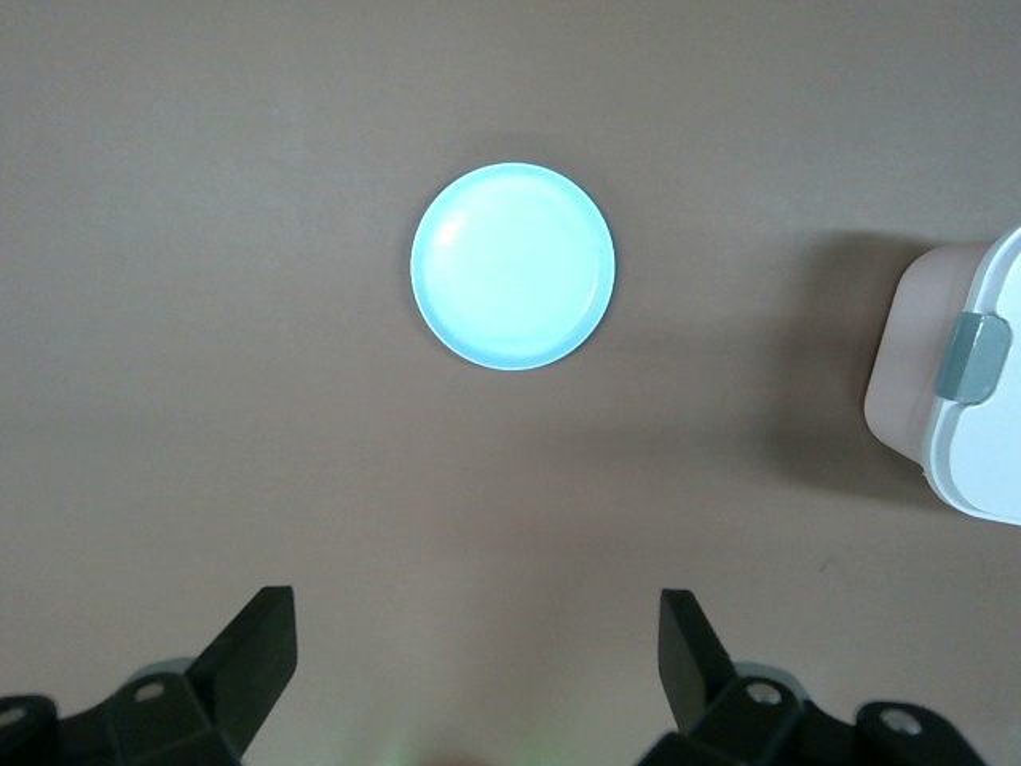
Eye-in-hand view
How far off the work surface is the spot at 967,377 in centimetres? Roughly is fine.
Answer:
16 cm.
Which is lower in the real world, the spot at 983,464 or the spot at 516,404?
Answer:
The spot at 516,404.
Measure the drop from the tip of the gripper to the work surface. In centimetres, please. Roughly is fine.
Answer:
44 cm.
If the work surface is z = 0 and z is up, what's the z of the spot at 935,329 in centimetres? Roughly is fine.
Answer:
10 cm.
